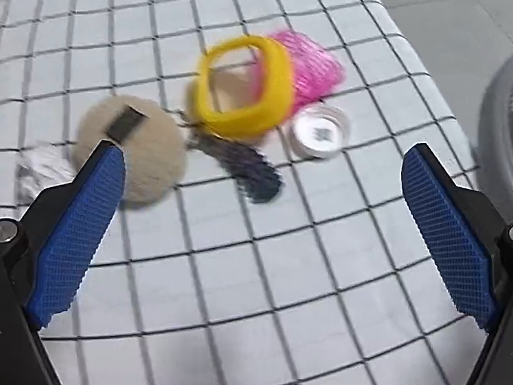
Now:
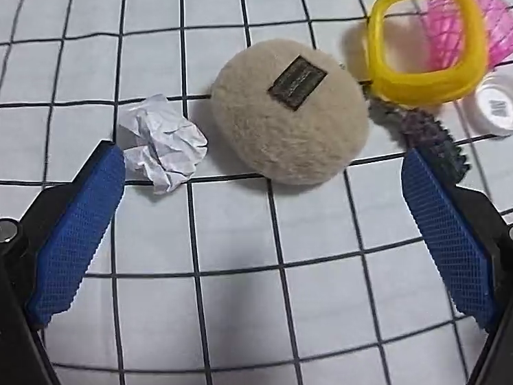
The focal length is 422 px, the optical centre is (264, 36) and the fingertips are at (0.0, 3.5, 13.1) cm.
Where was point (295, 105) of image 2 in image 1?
[119, 141]
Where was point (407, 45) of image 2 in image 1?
[239, 90]
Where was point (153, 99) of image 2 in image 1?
[41, 144]
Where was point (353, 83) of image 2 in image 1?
[177, 123]
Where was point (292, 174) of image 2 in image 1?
[130, 194]
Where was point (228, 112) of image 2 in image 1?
[83, 150]
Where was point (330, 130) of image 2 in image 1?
[149, 159]
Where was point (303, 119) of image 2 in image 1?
[127, 151]
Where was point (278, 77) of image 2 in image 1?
[110, 122]
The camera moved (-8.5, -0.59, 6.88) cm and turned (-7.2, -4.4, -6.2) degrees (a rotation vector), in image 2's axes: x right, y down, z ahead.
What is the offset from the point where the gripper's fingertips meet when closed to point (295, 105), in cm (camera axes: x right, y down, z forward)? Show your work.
Same point in image 1: (119, 141)
Lens distortion: too large to triangulate
Depth ≈ 18.1 cm
Right of the camera = (x - centre x) × depth / focal length = (295 - 264) × 18.1 / 422 = 1.3 cm
Down from the camera = (y - centre y) × depth / focal length = (105 - 36) × 18.1 / 422 = 3.0 cm
From the fingertips = (right, down, depth) - fingertips = (1.3, 3.0, 18.1) - (0.0, 3.5, 13.1) = (1.3, -0.5, 5.0) cm
Would the fingertips close on that exact spot? no
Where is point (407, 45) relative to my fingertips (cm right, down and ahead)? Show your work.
Same point in image 1: (239, 90)
Lens distortion: small
Without the rotation = (239, 90) rotated by (7.2, 4.4, 6.2) degrees = (269, 35)
Parallax in x = 269 - 407 = -138 px
Pixels from centre = 269 - 264 = 5 px
Depth = (focal length × move right - pixels from centre × move ahead) / parallax = (422 × (-8.5) - 5 × 6.88) / (-138) = (-3587 - 34.4) / (-138) = -3621.4 / (-138) = 26.2 cm
Right of the camera ≈ 9.3 cm
Down from the camera ≈ 0.6 cm
From the fingertips = (right, down, depth) - fingertips = (9.3, 0.6, 26.2) - (0.0, 3.5, 13.1) = (9.3, -2.9, 13.1) cm
Would the fingertips close on that exact spot? no
